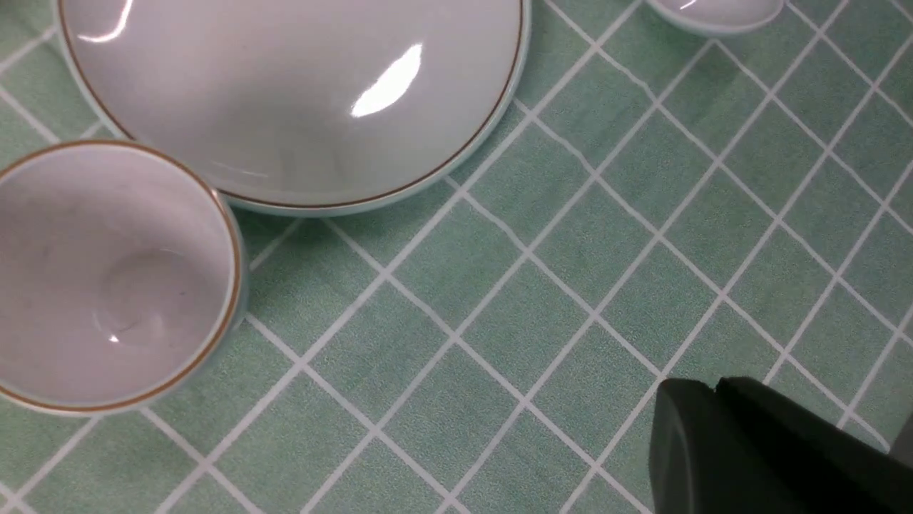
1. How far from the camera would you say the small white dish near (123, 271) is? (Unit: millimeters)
234 mm.
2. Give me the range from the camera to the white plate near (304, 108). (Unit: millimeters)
254 mm.
